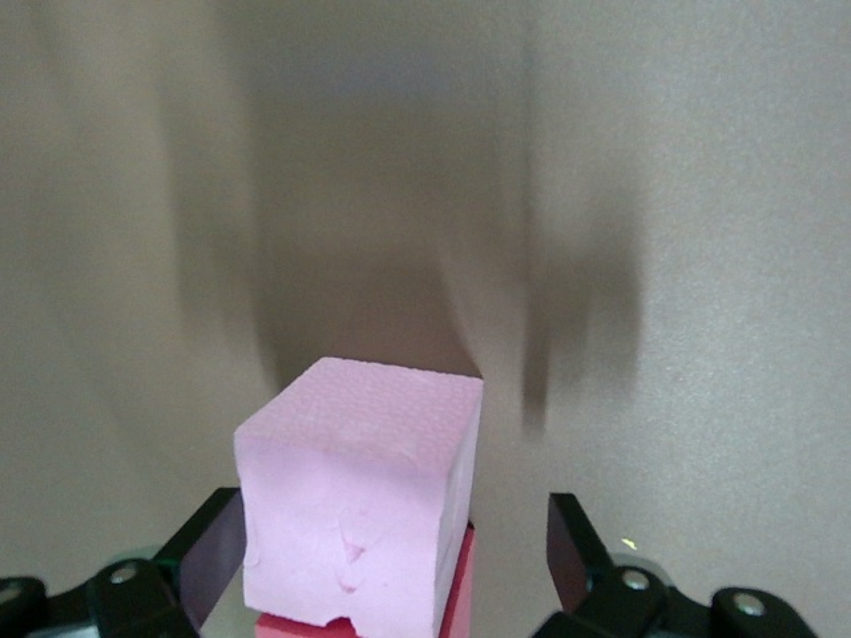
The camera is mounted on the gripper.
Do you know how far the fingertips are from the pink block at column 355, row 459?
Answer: 4.6 cm
